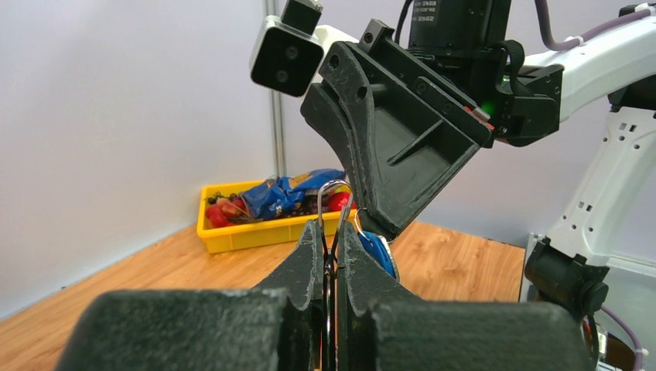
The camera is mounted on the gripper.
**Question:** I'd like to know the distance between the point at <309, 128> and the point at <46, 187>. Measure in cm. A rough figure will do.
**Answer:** 63 centimetres

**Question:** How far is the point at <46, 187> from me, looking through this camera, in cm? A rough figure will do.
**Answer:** 58 centimetres

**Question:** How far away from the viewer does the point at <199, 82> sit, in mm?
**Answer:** 790 millimetres

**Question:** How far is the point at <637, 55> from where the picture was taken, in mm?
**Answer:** 312 millimetres

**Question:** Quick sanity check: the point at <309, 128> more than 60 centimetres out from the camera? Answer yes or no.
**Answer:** yes

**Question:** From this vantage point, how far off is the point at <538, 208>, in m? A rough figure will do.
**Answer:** 0.75 metres

